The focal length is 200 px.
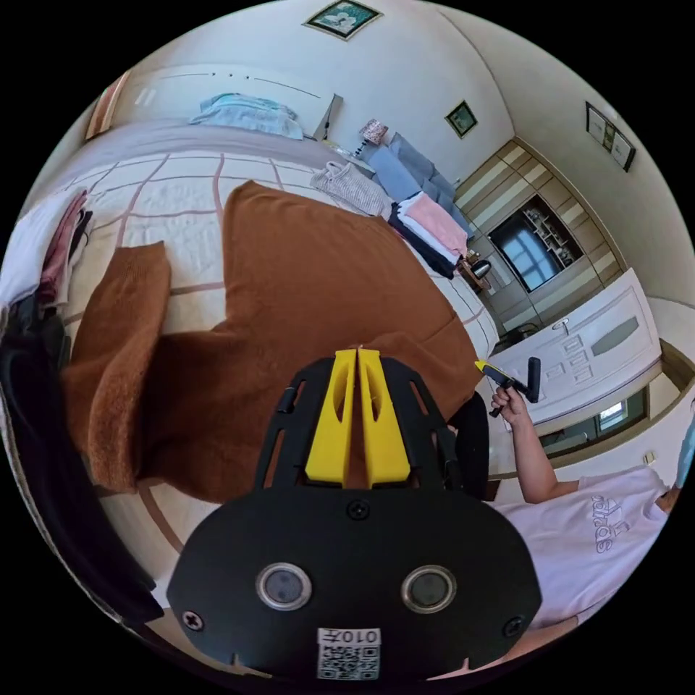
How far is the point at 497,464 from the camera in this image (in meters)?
1.628

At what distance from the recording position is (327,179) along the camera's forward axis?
0.601m

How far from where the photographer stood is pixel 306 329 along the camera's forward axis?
0.268 m

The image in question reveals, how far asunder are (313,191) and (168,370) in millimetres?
682

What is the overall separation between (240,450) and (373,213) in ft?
2.642

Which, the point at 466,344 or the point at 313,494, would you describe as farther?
the point at 466,344

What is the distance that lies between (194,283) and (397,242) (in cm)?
62.3

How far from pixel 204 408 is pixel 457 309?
75.6cm

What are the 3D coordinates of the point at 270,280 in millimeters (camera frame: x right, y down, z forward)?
(-115, -108, 272)

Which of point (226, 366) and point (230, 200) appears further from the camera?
point (230, 200)

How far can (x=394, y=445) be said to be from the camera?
0.070 m

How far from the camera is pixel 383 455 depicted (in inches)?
2.62

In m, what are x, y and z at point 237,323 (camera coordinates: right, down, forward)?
(-0.127, -0.035, 0.210)

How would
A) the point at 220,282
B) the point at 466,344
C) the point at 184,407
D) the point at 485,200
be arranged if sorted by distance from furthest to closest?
1. the point at 485,200
2. the point at 466,344
3. the point at 220,282
4. the point at 184,407

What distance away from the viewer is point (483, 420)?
1.805ft

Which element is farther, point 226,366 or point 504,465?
point 504,465

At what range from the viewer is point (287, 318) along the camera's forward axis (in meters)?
0.259

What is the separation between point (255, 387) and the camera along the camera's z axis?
196 millimetres

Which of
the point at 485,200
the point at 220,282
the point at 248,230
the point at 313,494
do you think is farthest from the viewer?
the point at 485,200

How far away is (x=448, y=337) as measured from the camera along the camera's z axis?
0.492 m

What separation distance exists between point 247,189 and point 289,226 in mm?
185

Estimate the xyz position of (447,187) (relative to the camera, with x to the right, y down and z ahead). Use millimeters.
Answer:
(1702, -2894, 2530)

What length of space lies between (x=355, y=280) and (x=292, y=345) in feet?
0.689
